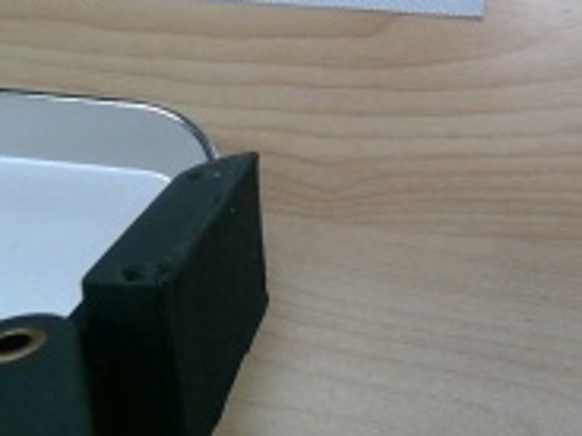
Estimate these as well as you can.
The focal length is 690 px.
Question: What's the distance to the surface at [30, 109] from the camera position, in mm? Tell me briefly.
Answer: It's about 186 mm away.

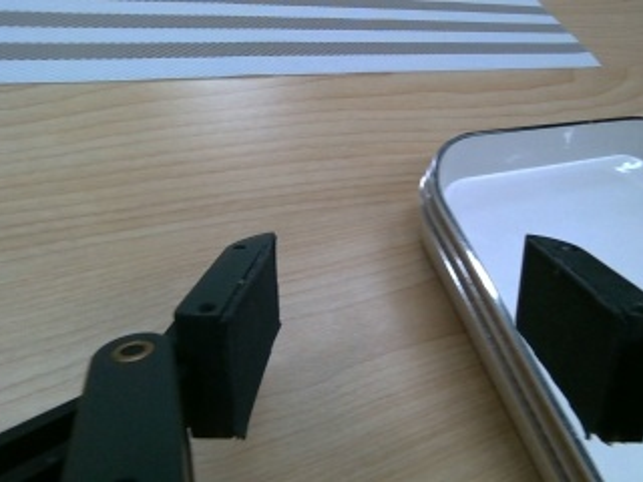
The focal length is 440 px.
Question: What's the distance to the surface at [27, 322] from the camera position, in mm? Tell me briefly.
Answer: It's about 132 mm away.

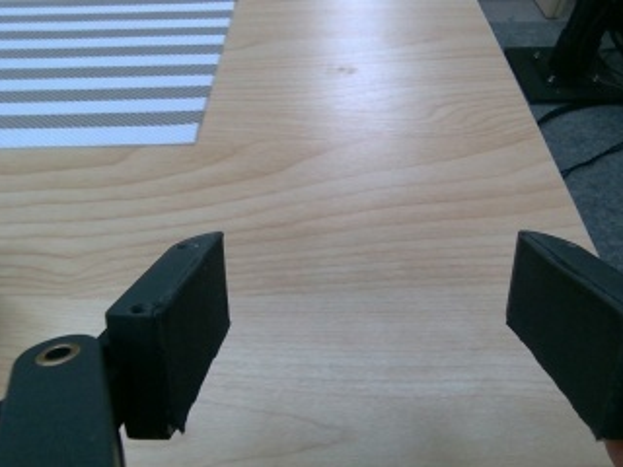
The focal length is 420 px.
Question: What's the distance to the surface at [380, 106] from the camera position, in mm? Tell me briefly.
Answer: It's about 223 mm away.

